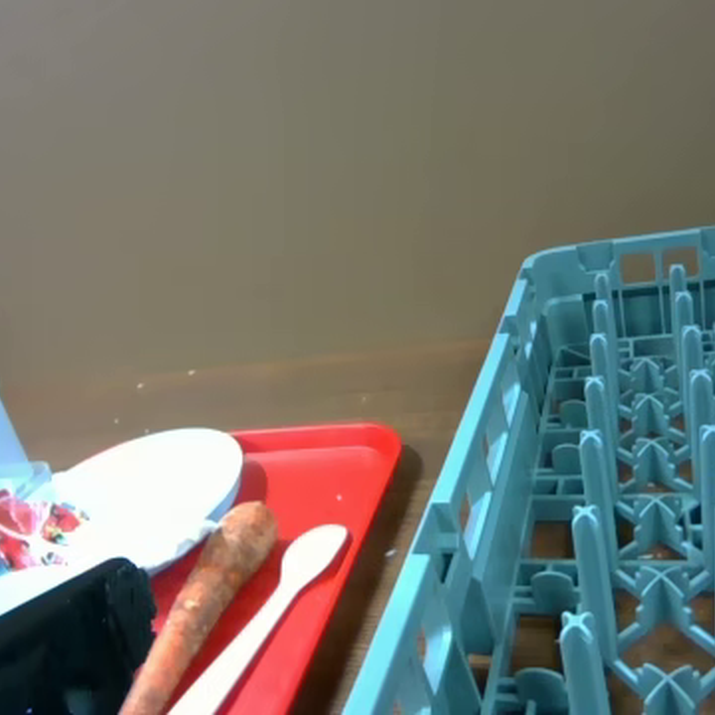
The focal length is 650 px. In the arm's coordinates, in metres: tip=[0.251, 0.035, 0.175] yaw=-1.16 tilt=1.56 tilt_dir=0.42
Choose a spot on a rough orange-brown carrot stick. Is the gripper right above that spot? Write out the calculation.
Rough orange-brown carrot stick: pixel (243, 539)
Going straight down, the gripper lands: below the picture
Error right in the picture ~ -0.159 m
Error up in the picture ~ 0.223 m
Picture right, in the arm's axes = (cos(yaw), sin(yaw)) = (cos(-1.16), sin(-1.16)) = (0.399, -0.917)
Picture up, in the arm's axes = (-sin(yaw), cos(yaw)) = (0.917, 0.399)
Move = error right * picture right + error up * picture up = -0.159 * (0.399, -0.917) + 0.223 * (0.917, 0.399) = (0.141, 0.235) m
New position = tip + move = (0.251, 0.035) + (0.141, 0.235) = (0.392, 0.270) m
Length of the move = sqrt(0.141**2 + 0.235**2) = 0.274 m
Lined up (within 0.02 m)? 0.274 >= 0.02, so no
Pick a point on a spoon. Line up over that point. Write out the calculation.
Spoon: pixel (312, 549)
Going straight down, the gripper lands: below the picture
Error right in the picture ~ -0.127 m
Error up in the picture ~ 0.235 m
Picture right, in the arm's axes = (cos(yaw), sin(yaw)) = (cos(-1.16), sin(-1.16)) = (0.399, -0.917)
Picture up, in the arm's axes = (-sin(yaw), cos(yaw)) = (0.917, 0.399)
Move = error right * picture right + error up * picture up = -0.127 * (0.399, -0.917) + 0.235 * (0.917, 0.399) = (0.165, 0.210) m
New position = tip + move = (0.251, 0.035) + (0.165, 0.210) = (0.416, 0.245) m
Length of the move = sqrt(0.165**2 + 0.210**2) = 0.267 m
Lined up to begin with (within 0.02 m)? 0.267 >= 0.02, so no
